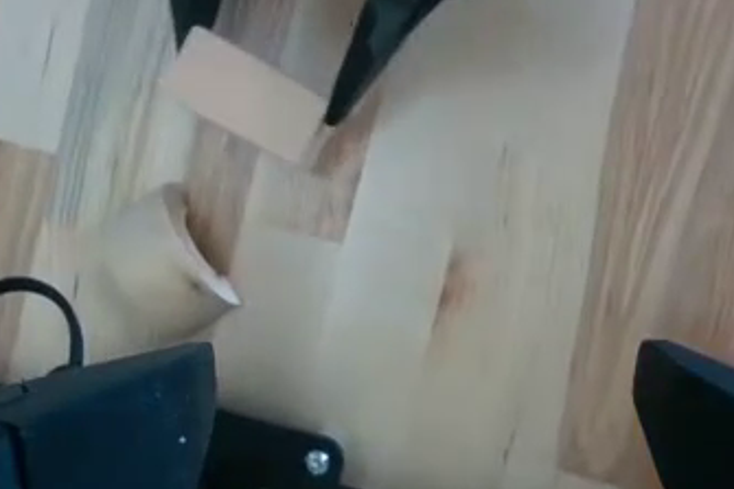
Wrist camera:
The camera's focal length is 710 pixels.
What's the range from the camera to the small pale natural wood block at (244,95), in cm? 27.8 cm
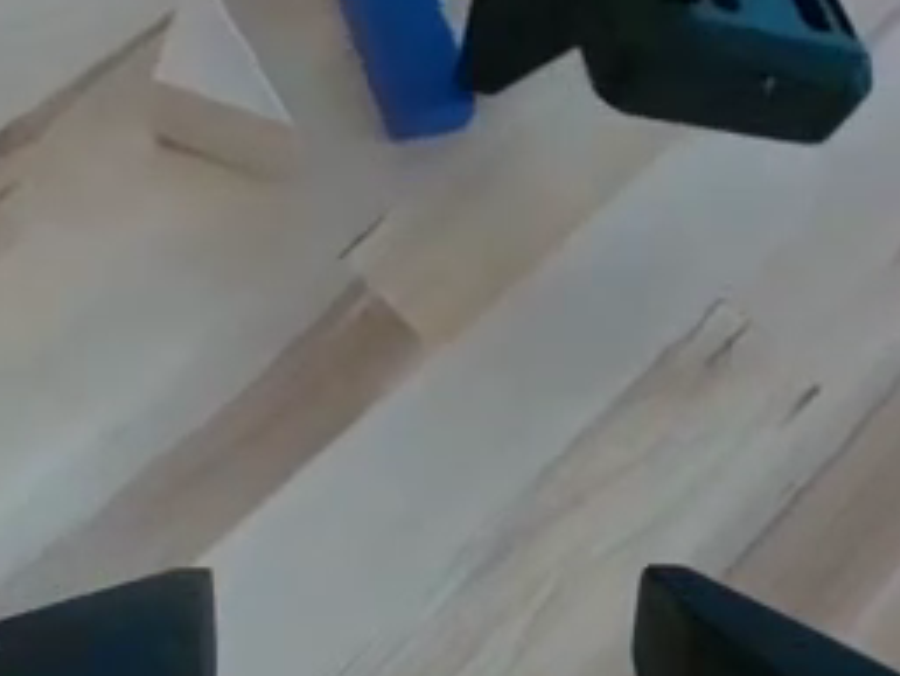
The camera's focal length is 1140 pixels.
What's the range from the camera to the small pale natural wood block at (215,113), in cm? 31.2 cm
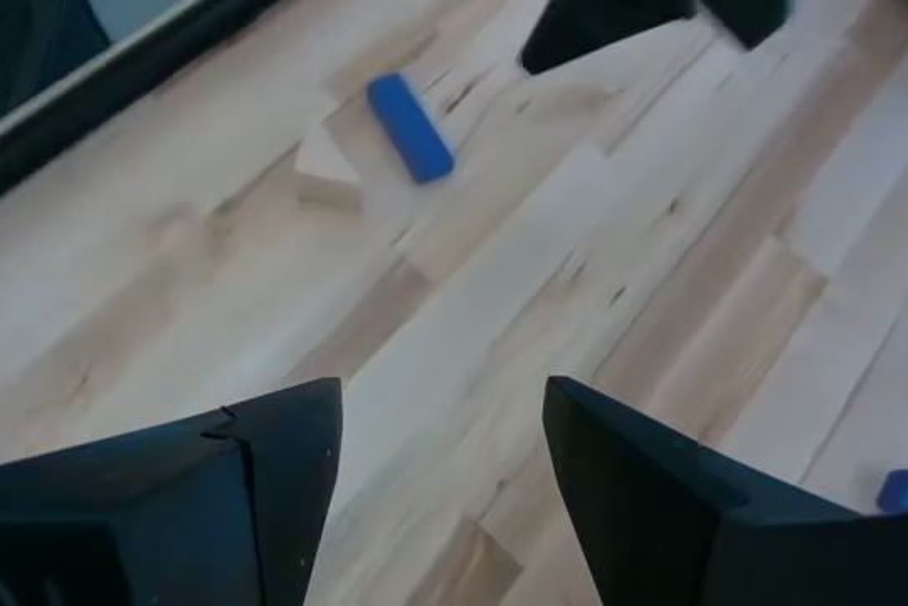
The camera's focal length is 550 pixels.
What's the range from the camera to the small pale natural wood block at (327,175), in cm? 31.0 cm
